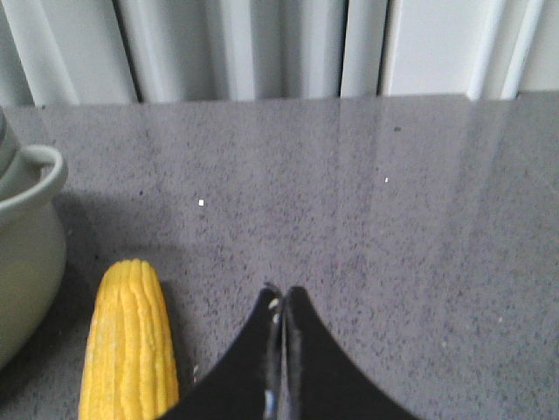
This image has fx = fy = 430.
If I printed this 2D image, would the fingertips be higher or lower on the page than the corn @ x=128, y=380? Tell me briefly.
In the 2D image, the fingertips appear higher than the corn @ x=128, y=380.
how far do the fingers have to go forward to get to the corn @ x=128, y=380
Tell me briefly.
About 79 millimetres, forward only.
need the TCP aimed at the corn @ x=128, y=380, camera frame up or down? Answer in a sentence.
Go down.
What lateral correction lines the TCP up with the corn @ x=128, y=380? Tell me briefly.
Around 79 millimetres left.
